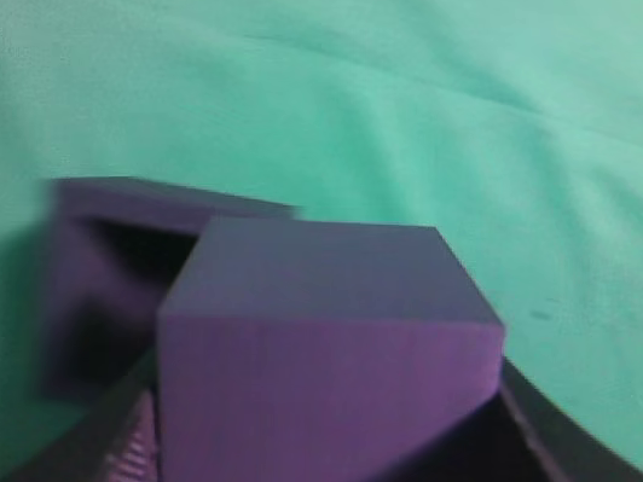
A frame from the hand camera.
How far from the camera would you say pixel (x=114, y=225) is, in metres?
0.212 metres
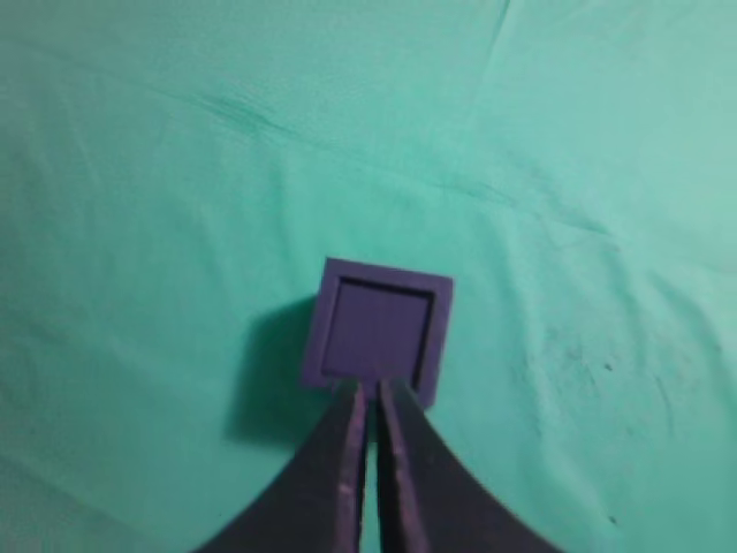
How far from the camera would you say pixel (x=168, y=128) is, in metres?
0.484 metres
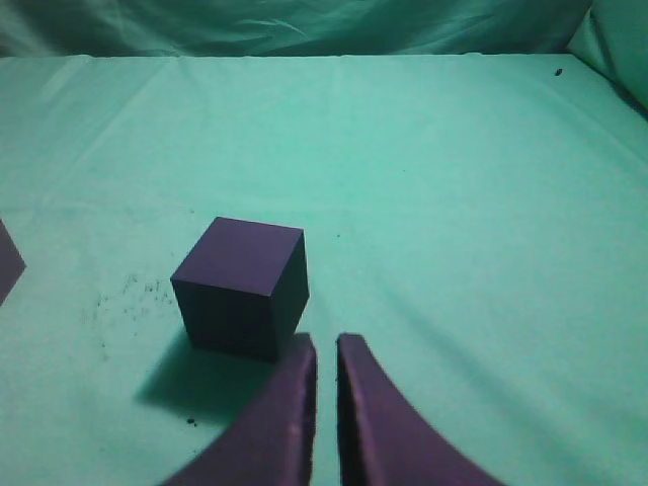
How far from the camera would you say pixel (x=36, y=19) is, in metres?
0.692 metres
